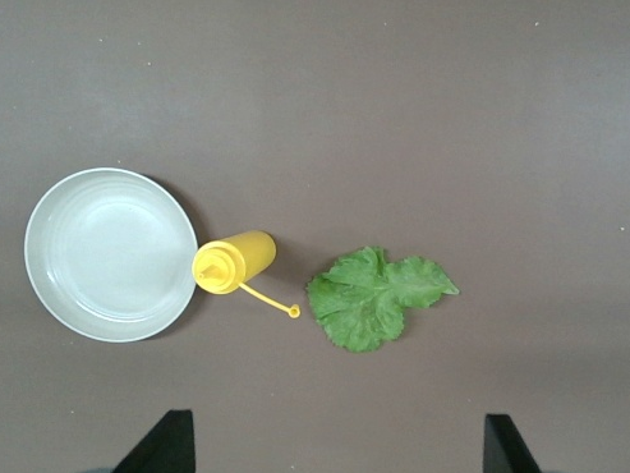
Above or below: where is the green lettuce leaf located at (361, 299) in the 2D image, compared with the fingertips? The green lettuce leaf located at (361, 299) appears above the fingertips in the 2D image.
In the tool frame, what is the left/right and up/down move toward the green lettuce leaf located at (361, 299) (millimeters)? Move the gripper 3 millimeters left and 49 millimeters down.
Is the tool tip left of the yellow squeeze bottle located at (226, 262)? no
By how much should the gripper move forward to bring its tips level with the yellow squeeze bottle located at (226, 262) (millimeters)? Around 262 millimeters to go.
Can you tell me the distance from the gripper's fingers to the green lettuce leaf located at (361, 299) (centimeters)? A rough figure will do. My estimate: 40 centimeters.
